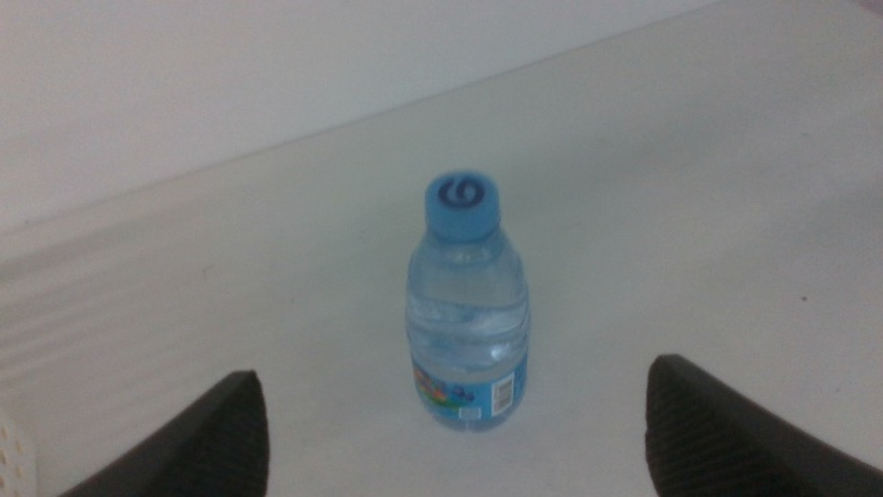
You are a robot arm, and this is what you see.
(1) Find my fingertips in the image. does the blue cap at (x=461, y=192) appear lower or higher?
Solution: higher
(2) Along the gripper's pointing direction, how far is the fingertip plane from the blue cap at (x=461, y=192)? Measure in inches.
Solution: 6.8in
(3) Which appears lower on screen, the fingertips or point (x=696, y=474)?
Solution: point (x=696, y=474)
